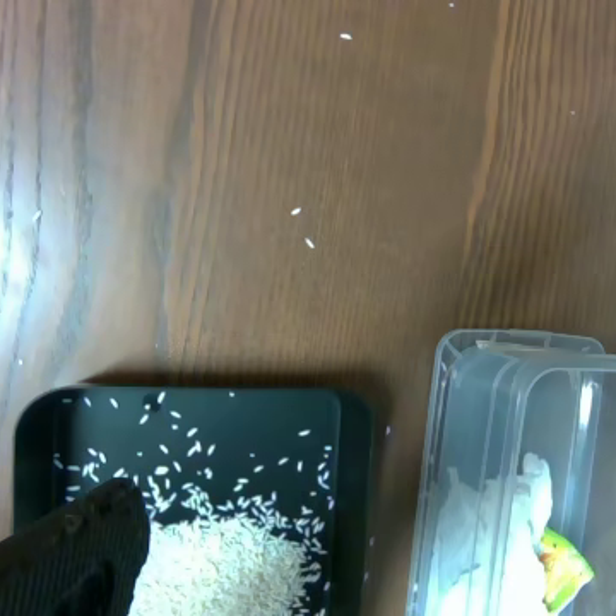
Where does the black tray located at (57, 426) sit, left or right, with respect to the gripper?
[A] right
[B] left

[B]

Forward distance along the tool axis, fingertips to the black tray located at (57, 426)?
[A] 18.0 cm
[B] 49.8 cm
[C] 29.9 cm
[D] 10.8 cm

[A]

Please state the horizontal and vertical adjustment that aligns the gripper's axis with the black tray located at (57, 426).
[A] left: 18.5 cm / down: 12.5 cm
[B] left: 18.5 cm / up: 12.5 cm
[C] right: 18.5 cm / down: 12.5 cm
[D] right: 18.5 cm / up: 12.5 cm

[A]

